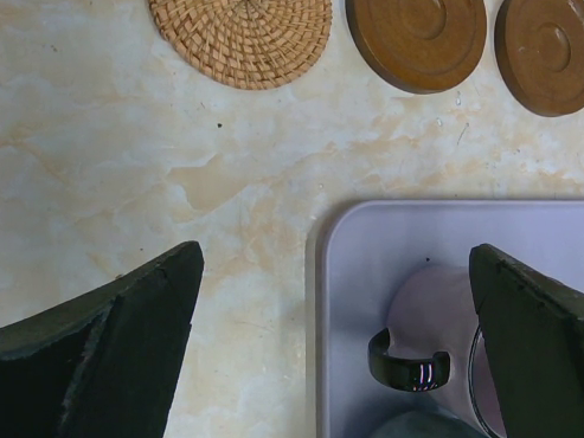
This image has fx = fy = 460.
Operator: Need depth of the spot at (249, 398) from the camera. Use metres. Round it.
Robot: 0.27 m
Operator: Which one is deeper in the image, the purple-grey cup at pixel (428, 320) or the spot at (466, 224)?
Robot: The spot at (466, 224)
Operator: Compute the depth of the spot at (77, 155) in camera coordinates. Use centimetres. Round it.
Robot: 24 cm
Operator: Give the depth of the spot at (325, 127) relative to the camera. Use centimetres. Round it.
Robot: 28 cm
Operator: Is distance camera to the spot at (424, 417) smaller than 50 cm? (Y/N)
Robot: Y
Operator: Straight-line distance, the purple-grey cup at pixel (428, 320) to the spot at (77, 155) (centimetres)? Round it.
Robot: 20 cm
